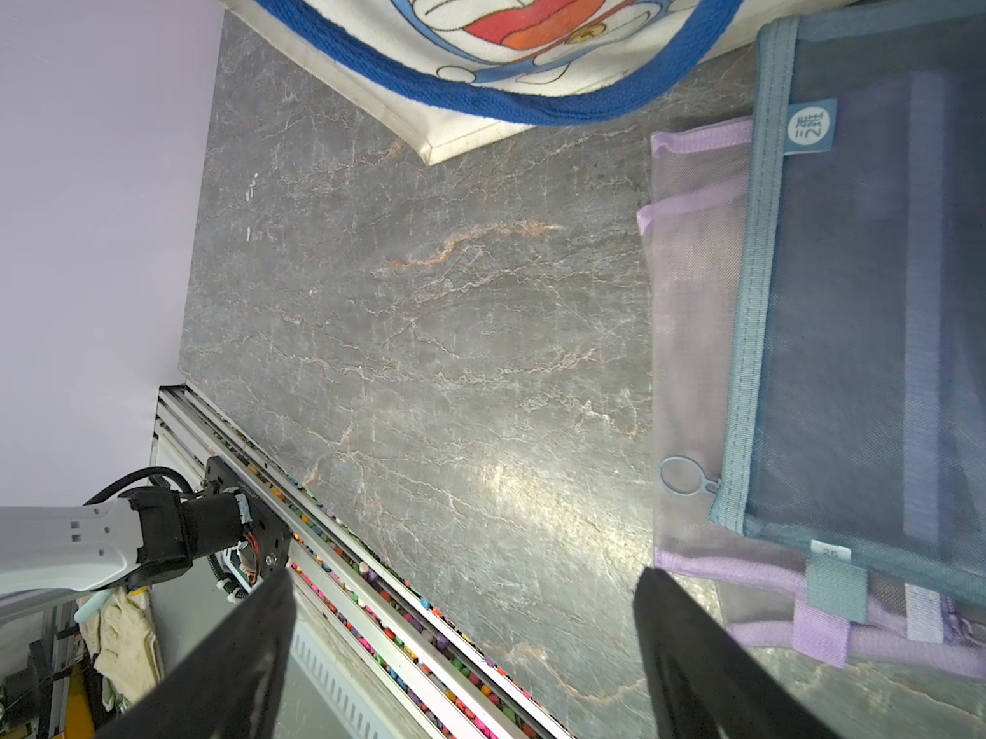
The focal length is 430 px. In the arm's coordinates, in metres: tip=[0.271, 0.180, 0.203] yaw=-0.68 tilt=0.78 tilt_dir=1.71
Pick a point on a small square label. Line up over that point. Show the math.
Small square label: at (810, 116)
Spot straight below the gripper: (653, 463)
Offset right in the picture ≈ 0.072 m
Offset up in the picture ≈ 0.157 m
Picture right, in the arm's axes = (cos(yaw), sin(yaw)) = (cos(-0.68), sin(-0.68)) = (0.778, -0.629)
Picture up, in the arm's axes = (-sin(yaw), cos(yaw)) = (0.629, 0.778)
Move = offset right × picture right + offset up × picture up = 0.072 × (0.778, -0.629) + 0.157 × (0.629, 0.778) = (0.155, 0.077) m
New position = tip + move = (0.271, 0.180) + (0.155, 0.077) = (0.426, 0.257) m
Distance to move = √(0.155² + 0.077²) = 0.173 m
Lined up before the move (within 0.02 m)? 0.173 ≥ 0.02, so no
